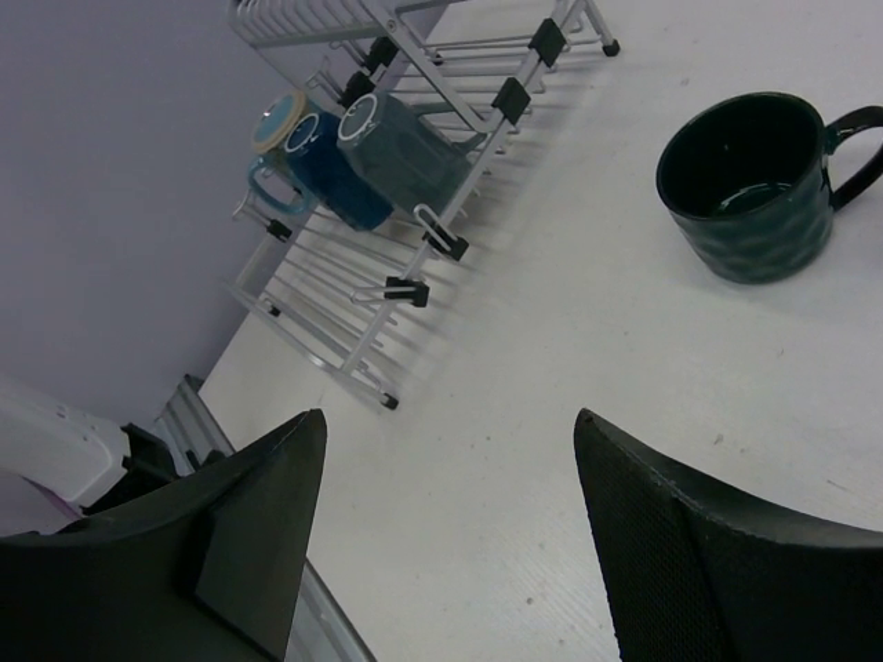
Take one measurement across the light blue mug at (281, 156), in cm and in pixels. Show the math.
Physical size ≈ 13.3 cm
Opposite edges: (281, 97), (281, 213)
Size in pixels = 213 − 97 = 116 px
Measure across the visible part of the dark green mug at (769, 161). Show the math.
Physical size ≈ 11.3 cm
Opposite edges: (769, 91), (769, 282)
Size in pixels = 282 − 91 = 191 px
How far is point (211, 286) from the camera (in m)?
0.773
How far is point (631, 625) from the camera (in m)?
0.101
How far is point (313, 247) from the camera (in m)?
0.745
